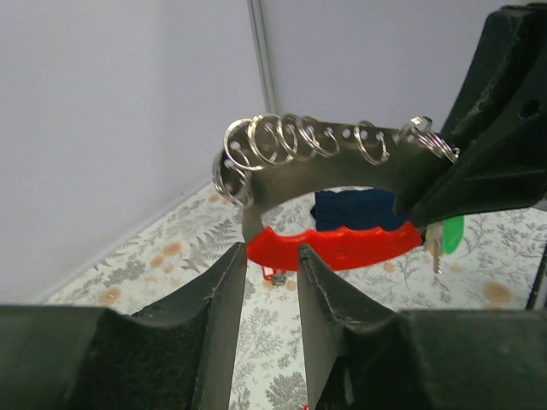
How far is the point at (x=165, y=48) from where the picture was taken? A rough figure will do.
roughly 70 cm
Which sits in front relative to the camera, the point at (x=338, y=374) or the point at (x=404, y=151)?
the point at (x=338, y=374)
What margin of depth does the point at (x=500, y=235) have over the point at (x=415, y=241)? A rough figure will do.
roughly 39 cm
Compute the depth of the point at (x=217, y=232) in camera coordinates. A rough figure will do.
roughly 72 cm
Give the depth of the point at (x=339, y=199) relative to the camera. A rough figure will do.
roughly 69 cm
